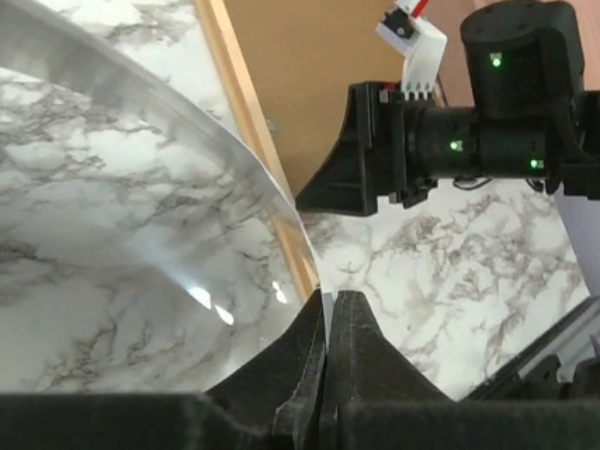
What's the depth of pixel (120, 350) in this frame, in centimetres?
43.7 centimetres
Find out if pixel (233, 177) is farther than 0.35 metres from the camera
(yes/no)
yes
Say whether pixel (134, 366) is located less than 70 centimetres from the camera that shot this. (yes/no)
yes
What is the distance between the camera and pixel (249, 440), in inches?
1.6 inches
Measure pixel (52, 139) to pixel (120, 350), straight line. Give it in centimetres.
17.2 centimetres
